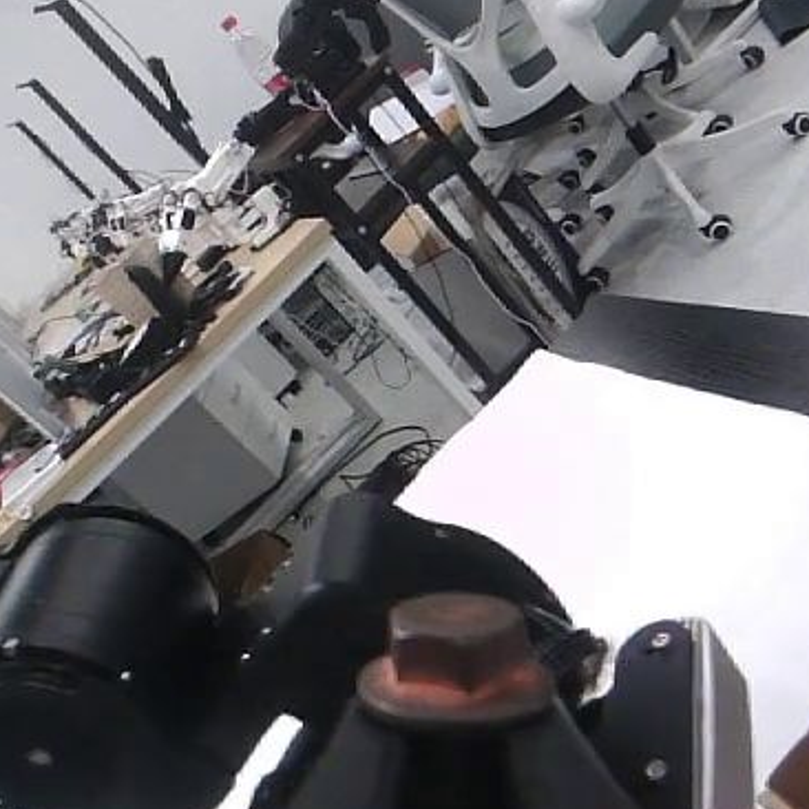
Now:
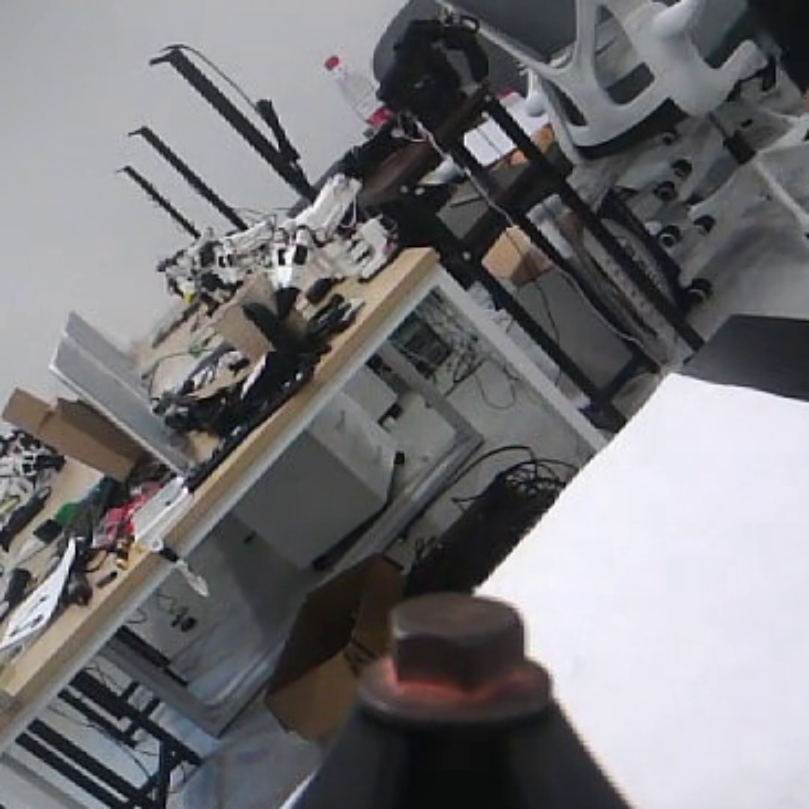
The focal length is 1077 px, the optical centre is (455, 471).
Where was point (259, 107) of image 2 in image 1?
[150, 64]
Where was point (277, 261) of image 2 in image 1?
[165, 225]
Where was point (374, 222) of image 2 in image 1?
[267, 189]
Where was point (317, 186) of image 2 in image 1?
[210, 150]
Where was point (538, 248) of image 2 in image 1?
[437, 228]
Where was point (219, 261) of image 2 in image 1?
[111, 224]
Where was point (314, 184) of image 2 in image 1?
[208, 148]
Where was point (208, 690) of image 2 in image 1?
hidden
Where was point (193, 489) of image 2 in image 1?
[66, 456]
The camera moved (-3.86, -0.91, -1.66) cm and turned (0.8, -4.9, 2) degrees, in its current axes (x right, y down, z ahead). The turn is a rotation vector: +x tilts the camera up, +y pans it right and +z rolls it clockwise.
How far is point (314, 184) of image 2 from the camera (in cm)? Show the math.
In image 1: (208, 148)
Lens distortion: small
Corrected for the turn = (208, 148) rotated by (-0.8, 4.9, -2) degrees = (294, 176)
Disparity in x = 294 − 314 = -20 px
Pixels from centre = 294 − 455 = -161 px
Depth = (focal length × move right − pixels from centre × move ahead) ÷ disparity = (1077 × (-3.86) − (-161) × (-1.66)) ÷ (-20) = (-4157.22 − 267.26) ÷ (-20) = -4424.48 ÷ (-20) = 221.2 cm
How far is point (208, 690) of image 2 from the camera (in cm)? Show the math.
In image 1: hidden, so can't triangulate
Depth ≈ 341.4 cm
